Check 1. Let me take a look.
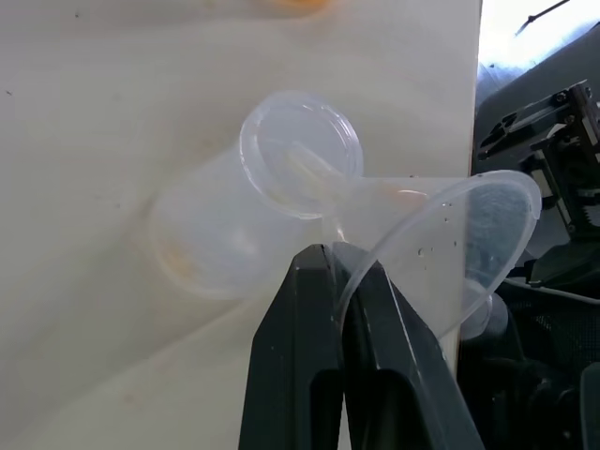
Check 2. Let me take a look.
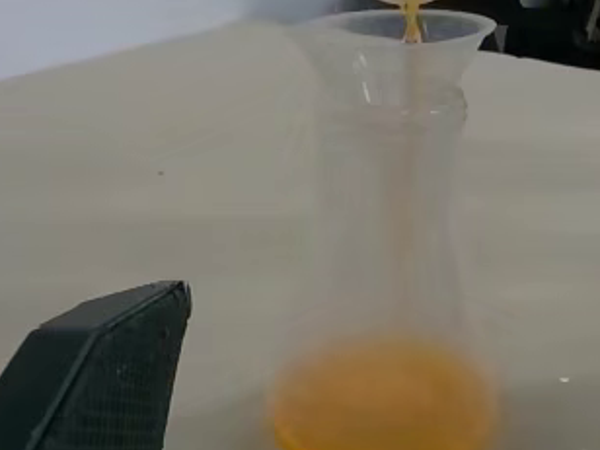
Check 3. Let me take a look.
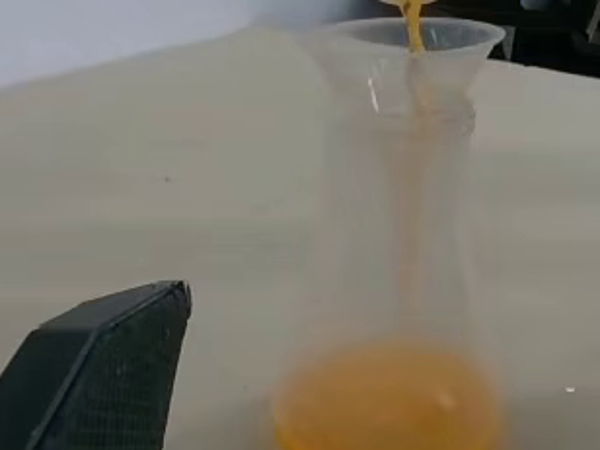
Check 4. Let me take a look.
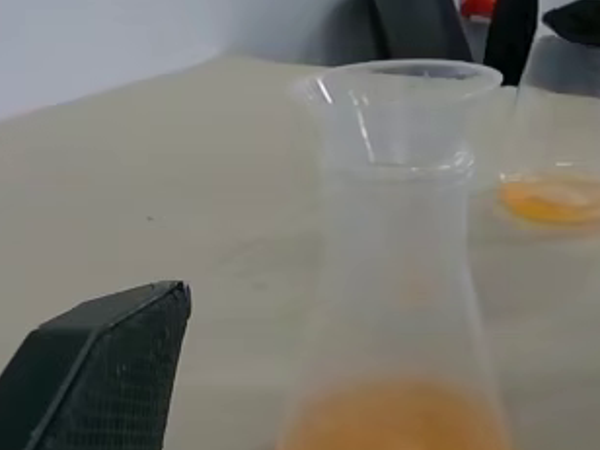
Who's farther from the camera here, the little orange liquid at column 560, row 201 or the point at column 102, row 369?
the little orange liquid at column 560, row 201
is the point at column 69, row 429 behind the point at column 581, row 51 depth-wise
no
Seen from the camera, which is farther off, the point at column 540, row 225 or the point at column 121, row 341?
the point at column 540, row 225
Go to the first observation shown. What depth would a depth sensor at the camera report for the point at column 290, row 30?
28.1 centimetres
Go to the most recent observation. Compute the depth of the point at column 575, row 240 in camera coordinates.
45.3 centimetres
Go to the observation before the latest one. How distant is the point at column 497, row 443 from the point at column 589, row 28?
14.5 centimetres
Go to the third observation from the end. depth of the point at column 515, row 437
26.7 centimetres
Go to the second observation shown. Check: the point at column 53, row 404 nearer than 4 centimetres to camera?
no
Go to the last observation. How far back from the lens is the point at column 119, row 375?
8.0 centimetres
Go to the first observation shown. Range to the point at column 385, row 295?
7.0 centimetres
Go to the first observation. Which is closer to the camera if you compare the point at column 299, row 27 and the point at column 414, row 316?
the point at column 414, row 316
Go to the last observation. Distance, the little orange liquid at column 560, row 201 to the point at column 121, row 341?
41.9 centimetres
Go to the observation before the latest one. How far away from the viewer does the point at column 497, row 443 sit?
26.5 centimetres
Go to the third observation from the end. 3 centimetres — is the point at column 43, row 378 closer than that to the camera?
no
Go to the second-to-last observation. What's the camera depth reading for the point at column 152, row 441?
8.9 centimetres
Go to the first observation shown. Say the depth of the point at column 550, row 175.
26.3 centimetres
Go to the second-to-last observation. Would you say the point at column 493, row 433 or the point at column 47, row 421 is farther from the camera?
the point at column 493, row 433
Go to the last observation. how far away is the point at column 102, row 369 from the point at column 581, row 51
41.8 centimetres
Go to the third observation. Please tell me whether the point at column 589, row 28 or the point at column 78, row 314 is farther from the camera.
the point at column 589, row 28
